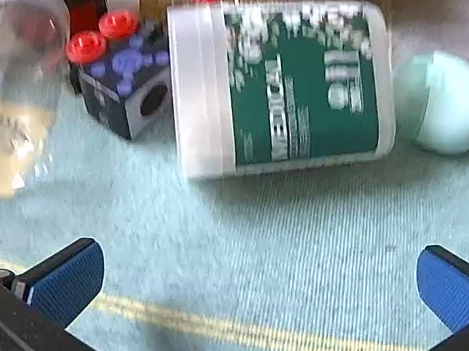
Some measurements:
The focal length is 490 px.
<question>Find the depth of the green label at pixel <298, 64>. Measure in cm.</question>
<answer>17.4</answer>
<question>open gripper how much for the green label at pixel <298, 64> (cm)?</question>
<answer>5.4</answer>
